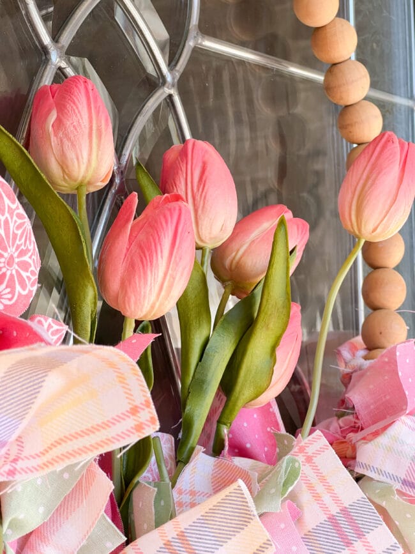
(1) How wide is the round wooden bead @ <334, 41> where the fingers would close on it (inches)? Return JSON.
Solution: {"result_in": 0.8}
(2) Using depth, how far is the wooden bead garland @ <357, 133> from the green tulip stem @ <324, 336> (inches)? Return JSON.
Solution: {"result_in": 4.9}
